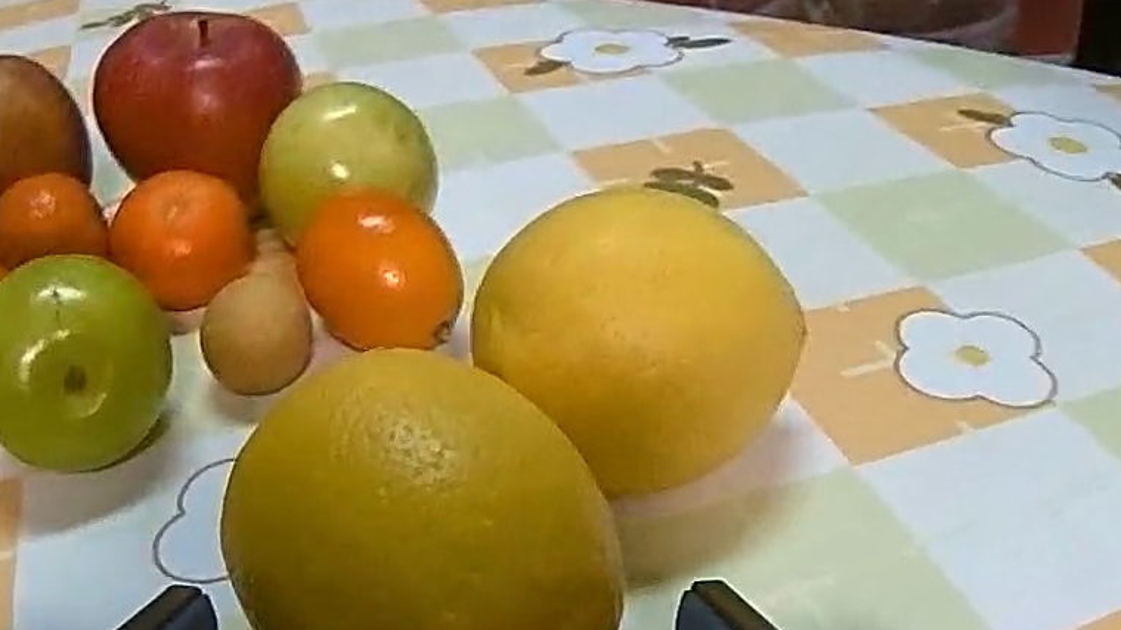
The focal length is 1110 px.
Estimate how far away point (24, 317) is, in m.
0.227
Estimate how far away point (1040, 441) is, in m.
0.222
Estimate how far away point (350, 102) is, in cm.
29.7
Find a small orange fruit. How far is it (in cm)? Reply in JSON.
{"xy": [374, 263], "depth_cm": 25.8}
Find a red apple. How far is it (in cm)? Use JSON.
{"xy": [185, 89], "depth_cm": 30.8}
